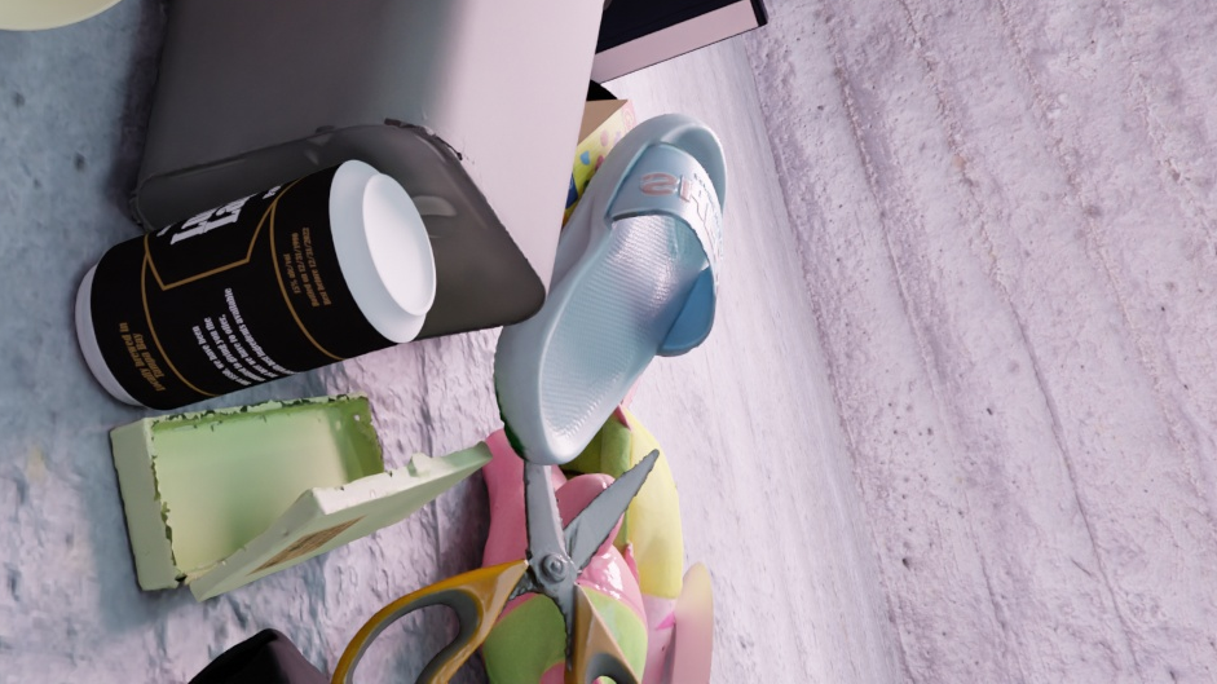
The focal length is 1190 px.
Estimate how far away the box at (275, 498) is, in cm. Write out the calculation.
Opposite edges: (123, 518), (487, 448)
Real size parallel to the image plane ≈ 16.5 cm
Size in pixels = √((487 - 123)² + (518 - 448)²) = 371 px
Distance = focal length × real size / size in pixels = 1190 × 16.5 / 371 = 52.9 cm
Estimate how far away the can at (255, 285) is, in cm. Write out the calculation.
Opposite edges: (81, 353), (429, 235)
Real size parallel to the image plane ≈ 14.4 cm
Size in pixels = √((429 - 81)² + (353 - 235)²) = 367 px
Distance = focal length × real size / size in pixels = 1190 × 14.4 / 367 = 46.7 cm
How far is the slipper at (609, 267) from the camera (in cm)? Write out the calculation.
Opposite edges: (717, 138), (526, 460)
Real size parallel to the image plane ≈ 20.2 cm
Size in pixels = √((717 - 526)² + (460 - 138)²) = 374 px
Distance = focal length × real size / size in pixels = 1190 × 20.2 / 374 = 64.3 cm
